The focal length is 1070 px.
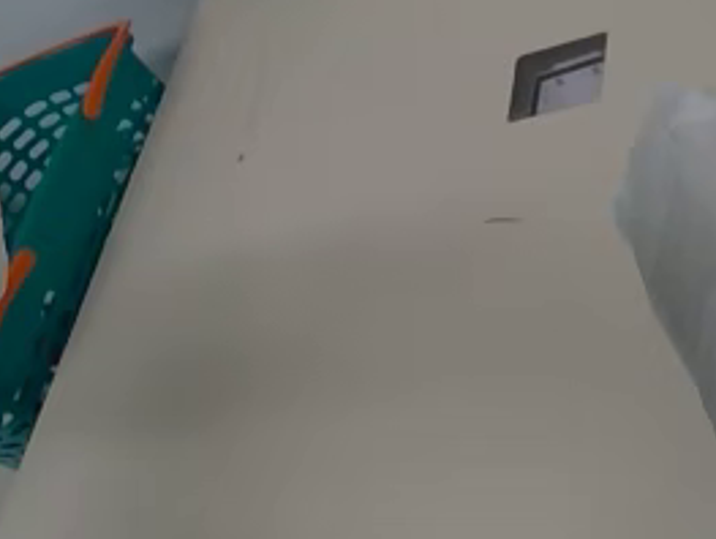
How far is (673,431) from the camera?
0.47 m

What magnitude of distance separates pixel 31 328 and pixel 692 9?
513 mm

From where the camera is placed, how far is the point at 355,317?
632 mm

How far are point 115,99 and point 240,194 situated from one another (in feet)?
0.59

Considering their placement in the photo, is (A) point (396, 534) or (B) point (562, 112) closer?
(A) point (396, 534)

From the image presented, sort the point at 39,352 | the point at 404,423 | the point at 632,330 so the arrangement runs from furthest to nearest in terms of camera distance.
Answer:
1. the point at 39,352
2. the point at 404,423
3. the point at 632,330

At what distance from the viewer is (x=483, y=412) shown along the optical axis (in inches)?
21.39

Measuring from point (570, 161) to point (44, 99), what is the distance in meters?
0.63

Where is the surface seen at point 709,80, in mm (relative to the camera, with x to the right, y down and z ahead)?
(185, -100, 554)

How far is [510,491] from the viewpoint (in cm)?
51.1

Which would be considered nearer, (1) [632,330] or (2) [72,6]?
(1) [632,330]

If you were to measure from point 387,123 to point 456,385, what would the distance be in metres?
0.21

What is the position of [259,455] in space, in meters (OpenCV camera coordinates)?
(-0.056, 0.105, 0.624)

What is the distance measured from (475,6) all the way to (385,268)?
0.20 m

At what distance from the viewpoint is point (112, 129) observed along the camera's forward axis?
2.824 feet

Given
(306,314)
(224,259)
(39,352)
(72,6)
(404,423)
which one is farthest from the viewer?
(72,6)

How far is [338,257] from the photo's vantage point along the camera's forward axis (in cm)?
66.6

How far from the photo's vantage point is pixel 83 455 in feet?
2.38

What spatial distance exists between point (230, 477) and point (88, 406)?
16.4cm

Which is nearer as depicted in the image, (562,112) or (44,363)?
(562,112)

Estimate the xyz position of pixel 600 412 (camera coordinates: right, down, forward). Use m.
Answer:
(0.112, 0.066, 0.503)

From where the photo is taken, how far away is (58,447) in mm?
745

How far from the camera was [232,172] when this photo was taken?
2.570ft
